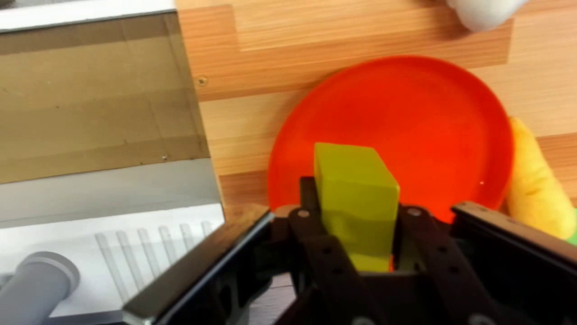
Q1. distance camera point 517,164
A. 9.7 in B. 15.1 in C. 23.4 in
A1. A

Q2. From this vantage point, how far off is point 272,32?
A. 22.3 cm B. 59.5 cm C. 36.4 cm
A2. A

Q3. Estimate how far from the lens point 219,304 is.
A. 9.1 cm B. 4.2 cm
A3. A

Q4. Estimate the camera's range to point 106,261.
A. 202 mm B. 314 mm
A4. B

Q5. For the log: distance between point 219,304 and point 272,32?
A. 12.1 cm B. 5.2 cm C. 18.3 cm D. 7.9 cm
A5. C

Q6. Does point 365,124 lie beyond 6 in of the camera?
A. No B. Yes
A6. B

